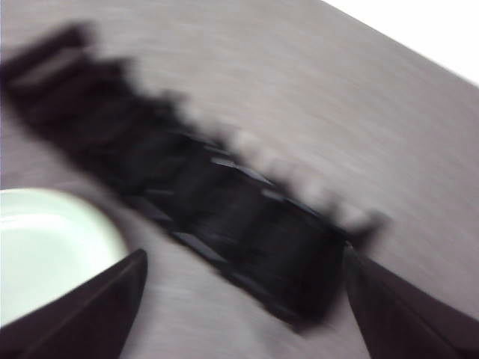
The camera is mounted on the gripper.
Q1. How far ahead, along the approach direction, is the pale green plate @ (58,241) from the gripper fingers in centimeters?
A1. 17.7 centimeters.

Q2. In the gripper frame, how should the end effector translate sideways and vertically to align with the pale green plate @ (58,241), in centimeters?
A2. Left: 17.9 centimeters / down: 10.1 centimeters.

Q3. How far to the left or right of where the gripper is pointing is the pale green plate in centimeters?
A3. Left: 17.9 centimeters.

